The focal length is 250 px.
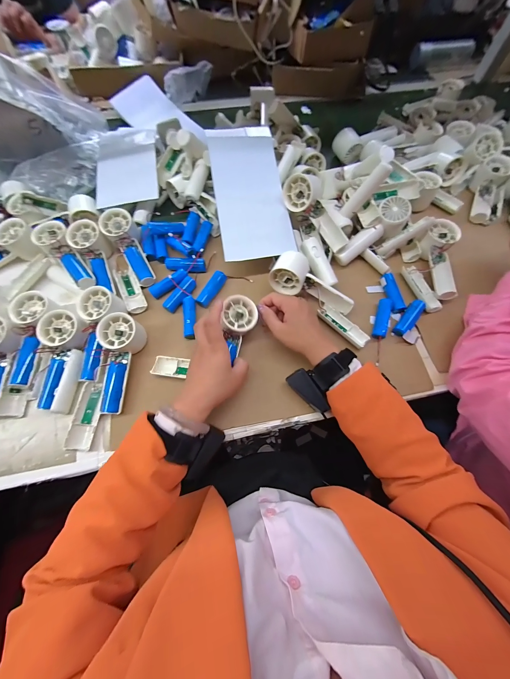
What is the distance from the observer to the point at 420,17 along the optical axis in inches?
28.24

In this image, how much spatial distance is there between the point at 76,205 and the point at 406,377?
68.8cm

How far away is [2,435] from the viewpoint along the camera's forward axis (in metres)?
0.370

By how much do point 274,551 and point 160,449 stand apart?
16.0 centimetres

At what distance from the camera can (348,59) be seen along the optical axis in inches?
26.52

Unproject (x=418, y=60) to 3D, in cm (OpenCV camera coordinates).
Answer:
(50.6, -86.2, 77.5)

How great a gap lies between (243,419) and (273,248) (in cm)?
29.1

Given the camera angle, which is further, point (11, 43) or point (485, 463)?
point (11, 43)

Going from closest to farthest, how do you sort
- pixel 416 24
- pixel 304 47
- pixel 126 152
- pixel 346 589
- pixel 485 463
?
pixel 346 589 < pixel 485 463 < pixel 126 152 < pixel 304 47 < pixel 416 24

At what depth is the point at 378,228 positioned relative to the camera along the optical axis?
45.8 centimetres

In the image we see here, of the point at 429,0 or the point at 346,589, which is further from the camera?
the point at 429,0

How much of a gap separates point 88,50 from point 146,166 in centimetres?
50.1

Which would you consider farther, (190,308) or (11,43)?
(11,43)

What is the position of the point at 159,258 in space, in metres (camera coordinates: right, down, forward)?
(-0.180, -0.153, 0.473)

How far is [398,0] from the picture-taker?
2.245 feet

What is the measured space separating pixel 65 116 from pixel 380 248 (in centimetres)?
77.4

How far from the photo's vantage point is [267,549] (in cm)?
26.2

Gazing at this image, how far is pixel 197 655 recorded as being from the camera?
0.166m

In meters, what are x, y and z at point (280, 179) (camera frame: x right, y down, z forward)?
(0.049, -0.309, 0.485)

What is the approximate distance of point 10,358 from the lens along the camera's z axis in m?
0.391

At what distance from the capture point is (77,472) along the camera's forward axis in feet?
1.186

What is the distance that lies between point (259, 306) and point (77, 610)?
1.222 ft

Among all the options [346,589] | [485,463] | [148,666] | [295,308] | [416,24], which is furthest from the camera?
[416,24]
